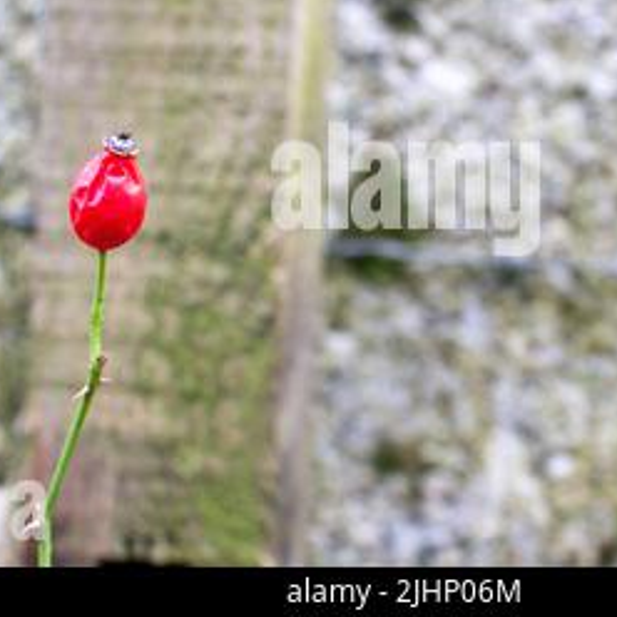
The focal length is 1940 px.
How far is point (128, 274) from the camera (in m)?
0.476
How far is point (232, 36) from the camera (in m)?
0.479
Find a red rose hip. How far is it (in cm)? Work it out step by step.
Position in the image: (110, 195)
Edge pixels: (98, 250), (123, 135)
Size in pixels = sqrt((123 - 98)**2 + (250 - 135)**2) = 118 px
Physical size ~ 1.9 cm
Distance = focal length * physical size / size in pixels = 1940 * 1.9 / 118 = 31.2 cm
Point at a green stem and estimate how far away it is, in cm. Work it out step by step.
Position in the image: (78, 414)
Edge pixels: (41, 565), (105, 255)
Size in pixels = sqrt((105 - 41)**2 + (565 - 255)**2) = 317 px
Physical size ~ 5.0 cm
Distance = focal length * physical size / size in pixels = 1940 * 5.0 / 317 = 30.6 cm
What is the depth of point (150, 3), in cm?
48.5
